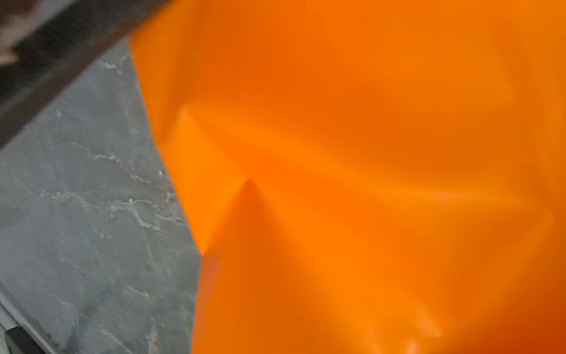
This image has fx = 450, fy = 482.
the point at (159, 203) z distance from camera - 19.5cm
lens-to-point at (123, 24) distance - 9.3cm
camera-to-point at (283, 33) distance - 9.3cm
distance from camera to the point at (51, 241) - 32.1cm
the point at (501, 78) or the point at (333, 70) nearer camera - The point at (501, 78)
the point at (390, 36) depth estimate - 7.6cm
